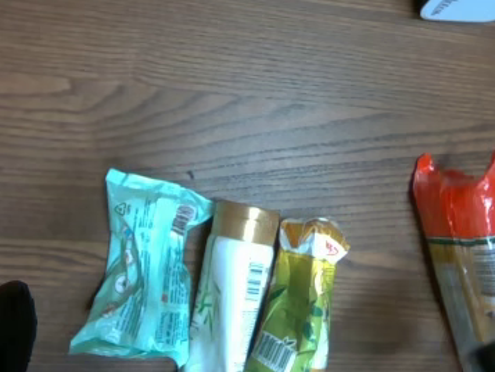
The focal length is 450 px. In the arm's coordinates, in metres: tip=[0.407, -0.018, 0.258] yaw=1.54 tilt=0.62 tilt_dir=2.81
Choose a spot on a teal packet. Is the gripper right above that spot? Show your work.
Teal packet: at (137, 322)
Where the gripper would land: (193, 236)
Error right in the picture ≈ -0.025 m
Error up in the picture ≈ 0.001 m
Picture right, in the arm's axes = (cos(yaw), sin(yaw)) = (cos(1.54), sin(1.54)) = (0.031, 1.000)
Picture up, in the arm's axes = (-sin(yaw), cos(yaw)) = (-1.000, 0.031)
Move = error right · picture right + error up · picture up = -0.025 · (0.031, 1.000) + 0.001 · (-1.000, 0.031) = (-0.002, -0.025) m
Target = tip + move = (0.407, -0.018) + (-0.002, -0.025) = (0.405, -0.043) m
Distance to move = √((-0.002)² + (-0.025)²) = 0.025 m
Lined up (within 0.02 m)? 0.025 ≥ 0.02, so no
